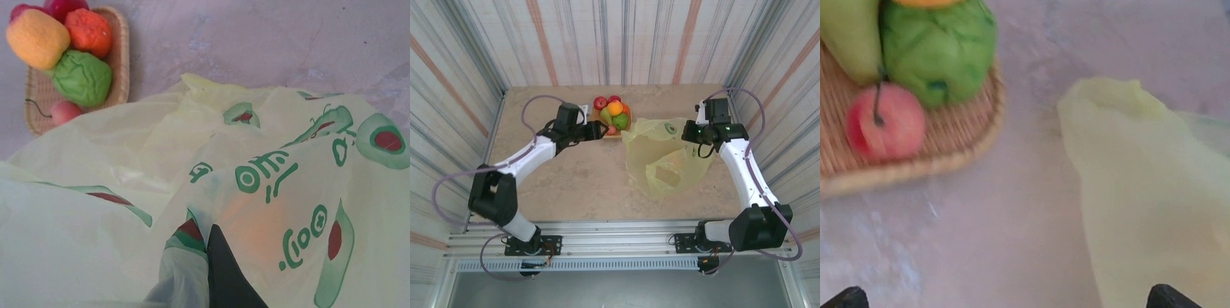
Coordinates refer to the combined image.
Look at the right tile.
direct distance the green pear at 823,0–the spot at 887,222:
12.7 cm
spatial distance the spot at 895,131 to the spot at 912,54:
4.3 cm
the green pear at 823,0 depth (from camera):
20.2 cm
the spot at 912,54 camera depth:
21.9 cm
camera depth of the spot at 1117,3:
46.3 cm
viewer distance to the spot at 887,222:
24.3 cm
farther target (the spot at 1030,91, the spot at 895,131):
The spot at 1030,91
